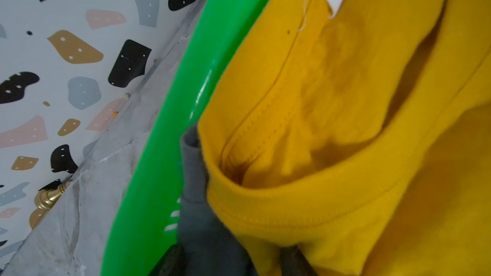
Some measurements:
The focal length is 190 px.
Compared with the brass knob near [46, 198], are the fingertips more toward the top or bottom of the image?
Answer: bottom
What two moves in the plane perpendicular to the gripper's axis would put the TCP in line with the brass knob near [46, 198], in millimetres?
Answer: 250 millimetres to the left / 85 millimetres down
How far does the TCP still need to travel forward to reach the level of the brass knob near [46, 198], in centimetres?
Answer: 13.2 centimetres
